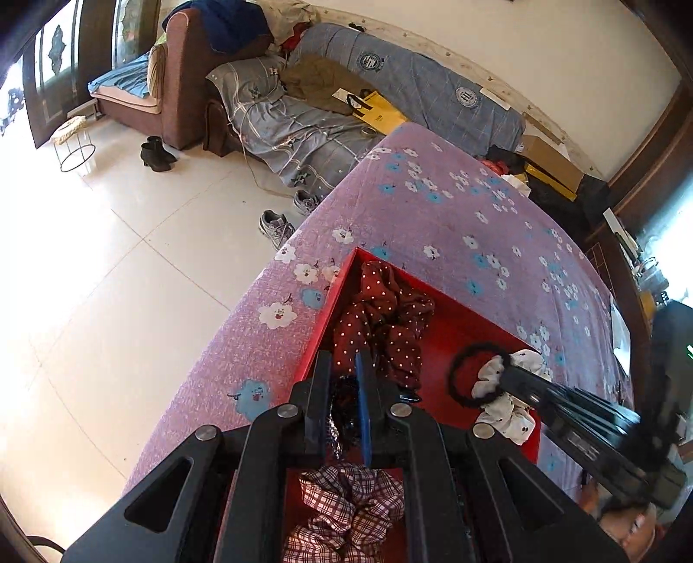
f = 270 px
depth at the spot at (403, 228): 28.6 cm
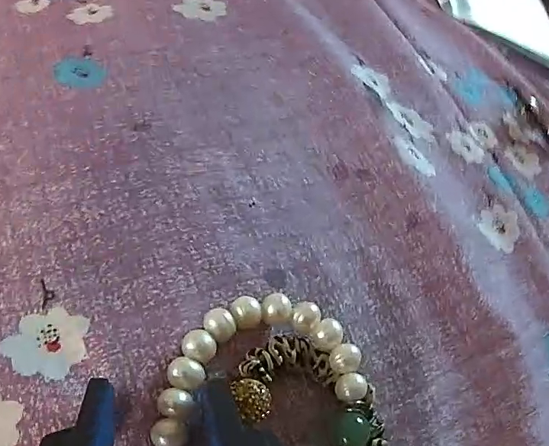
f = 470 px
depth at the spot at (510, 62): 28.5 cm
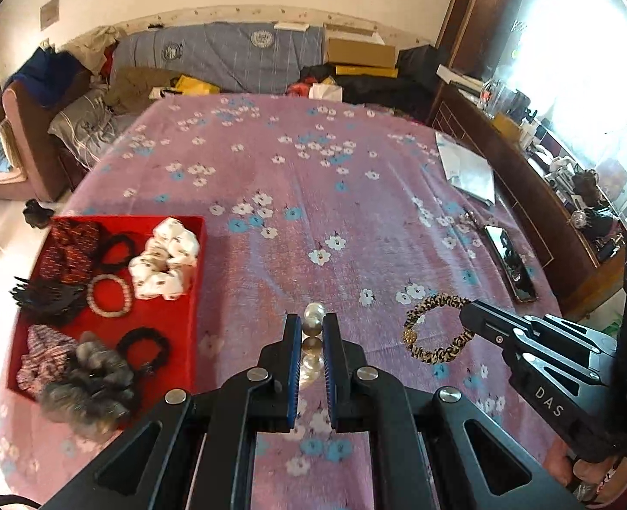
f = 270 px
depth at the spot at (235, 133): 45.6 cm
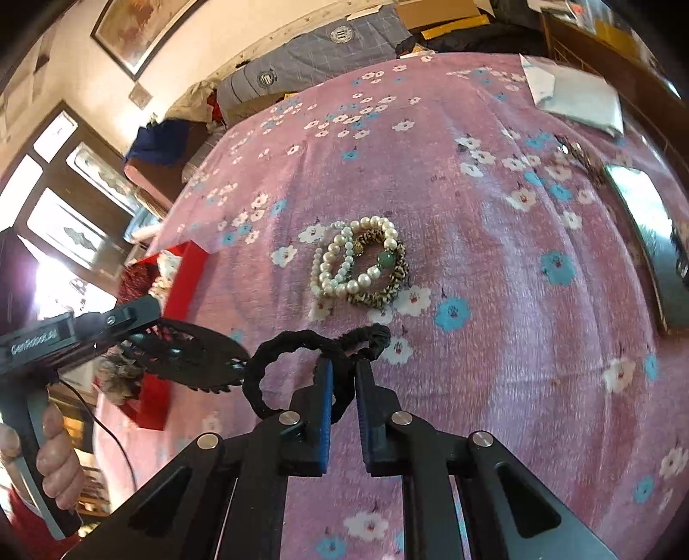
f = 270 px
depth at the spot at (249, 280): 25.1 cm
